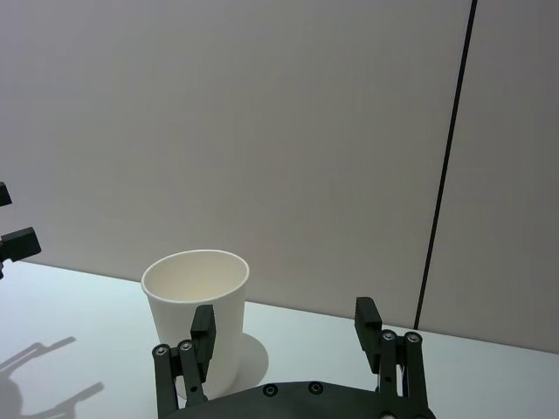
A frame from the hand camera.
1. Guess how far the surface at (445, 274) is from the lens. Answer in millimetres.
358 mm
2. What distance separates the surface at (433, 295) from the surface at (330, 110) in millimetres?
226 mm
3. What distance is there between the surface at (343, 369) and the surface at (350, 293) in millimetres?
88 mm
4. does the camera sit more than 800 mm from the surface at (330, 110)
nope
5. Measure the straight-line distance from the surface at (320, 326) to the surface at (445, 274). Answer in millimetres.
149 mm
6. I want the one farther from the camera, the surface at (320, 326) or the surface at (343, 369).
the surface at (320, 326)
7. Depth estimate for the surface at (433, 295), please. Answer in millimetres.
370 mm
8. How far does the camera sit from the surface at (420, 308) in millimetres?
380 mm
